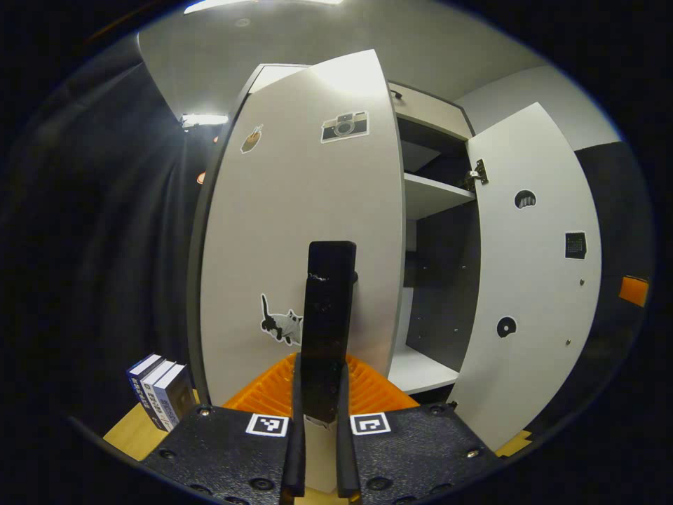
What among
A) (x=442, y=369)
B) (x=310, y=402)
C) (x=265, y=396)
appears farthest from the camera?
(x=442, y=369)

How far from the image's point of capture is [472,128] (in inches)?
13.40

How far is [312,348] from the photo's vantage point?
0.118 meters

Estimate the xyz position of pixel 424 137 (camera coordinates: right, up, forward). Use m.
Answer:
(0.173, 0.247, 0.354)

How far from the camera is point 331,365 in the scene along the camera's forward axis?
0.115m

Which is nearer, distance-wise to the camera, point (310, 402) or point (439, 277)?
point (310, 402)

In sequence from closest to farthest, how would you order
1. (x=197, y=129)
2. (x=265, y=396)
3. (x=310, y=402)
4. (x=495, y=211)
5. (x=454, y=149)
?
(x=265, y=396) < (x=310, y=402) < (x=495, y=211) < (x=454, y=149) < (x=197, y=129)

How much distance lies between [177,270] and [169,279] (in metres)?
0.042

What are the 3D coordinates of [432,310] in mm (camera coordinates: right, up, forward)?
(211, -139, 439)

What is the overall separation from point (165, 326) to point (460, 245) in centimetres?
80.5

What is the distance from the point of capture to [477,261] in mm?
324

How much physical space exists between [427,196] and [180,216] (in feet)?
2.216

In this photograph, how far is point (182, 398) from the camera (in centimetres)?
22.6

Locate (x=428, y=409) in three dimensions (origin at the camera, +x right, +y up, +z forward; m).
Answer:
(0.039, -0.071, 0.063)

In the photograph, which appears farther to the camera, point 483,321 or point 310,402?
point 483,321

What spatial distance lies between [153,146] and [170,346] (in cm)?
73.5

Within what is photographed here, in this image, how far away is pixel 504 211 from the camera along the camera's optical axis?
254 millimetres

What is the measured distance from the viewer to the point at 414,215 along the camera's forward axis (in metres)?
0.508

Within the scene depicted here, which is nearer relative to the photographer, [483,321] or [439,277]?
[483,321]

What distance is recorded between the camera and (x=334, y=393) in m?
0.111

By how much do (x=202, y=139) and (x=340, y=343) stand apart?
89.0cm

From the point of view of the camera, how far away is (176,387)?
217 mm

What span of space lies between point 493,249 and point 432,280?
198 mm
